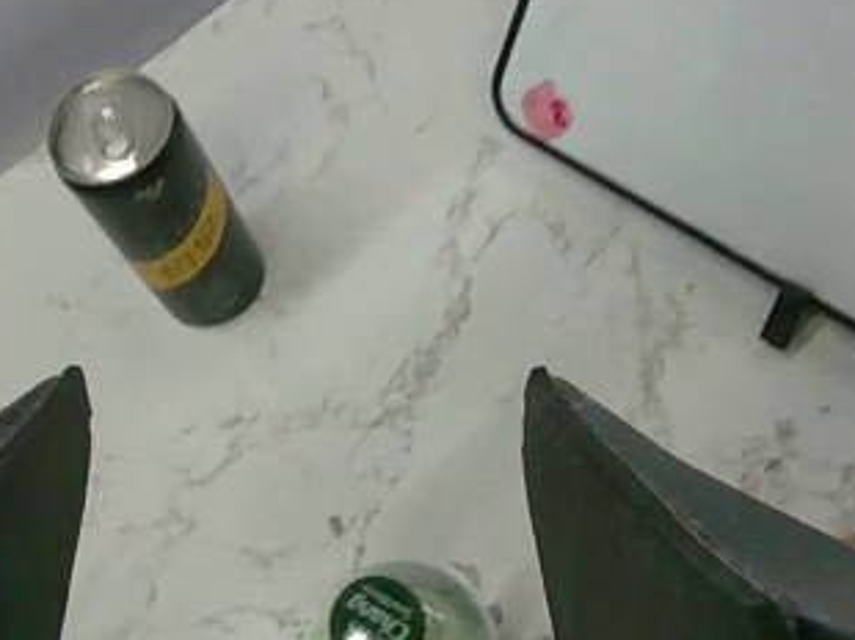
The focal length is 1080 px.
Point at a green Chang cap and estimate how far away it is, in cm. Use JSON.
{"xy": [373, 619], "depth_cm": 29.9}
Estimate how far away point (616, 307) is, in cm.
51.2
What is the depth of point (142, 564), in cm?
49.5
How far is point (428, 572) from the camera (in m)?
0.352
